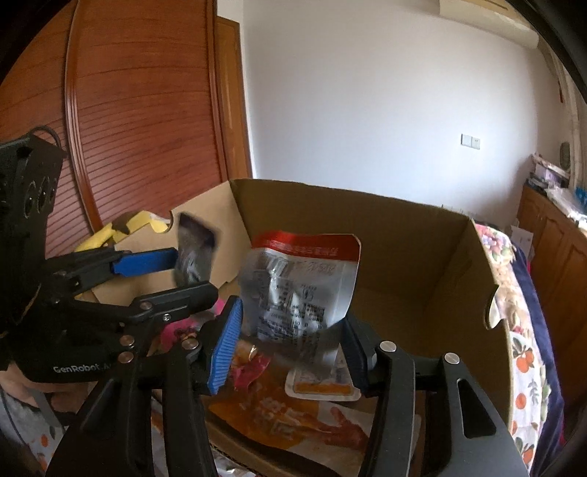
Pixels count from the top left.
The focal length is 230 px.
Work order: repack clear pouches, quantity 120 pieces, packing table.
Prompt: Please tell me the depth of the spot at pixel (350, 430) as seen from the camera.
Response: 12.2cm

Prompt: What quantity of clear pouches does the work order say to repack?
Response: The work order says to repack 120 pieces.

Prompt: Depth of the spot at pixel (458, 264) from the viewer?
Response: 17.2cm

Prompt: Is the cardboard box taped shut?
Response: No, the cardboard box is open.

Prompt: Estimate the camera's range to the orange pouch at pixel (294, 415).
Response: 13.7cm

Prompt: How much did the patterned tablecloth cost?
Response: Can't tell from the photo.

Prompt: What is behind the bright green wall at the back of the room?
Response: The back wall is white, not green.

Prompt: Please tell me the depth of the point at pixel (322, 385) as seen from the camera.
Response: 15.9cm

